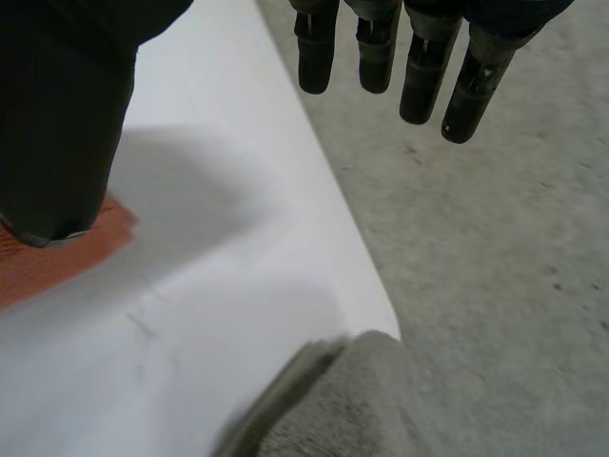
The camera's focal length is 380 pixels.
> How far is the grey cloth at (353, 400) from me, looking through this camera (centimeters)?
around 17.5 cm
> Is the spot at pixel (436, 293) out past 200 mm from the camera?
yes
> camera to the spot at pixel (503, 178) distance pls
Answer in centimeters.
around 45.8 cm
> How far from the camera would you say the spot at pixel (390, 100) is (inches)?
around 18.7 in
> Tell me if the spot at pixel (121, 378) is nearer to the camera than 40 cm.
yes
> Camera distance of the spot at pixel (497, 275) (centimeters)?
around 49.4 cm
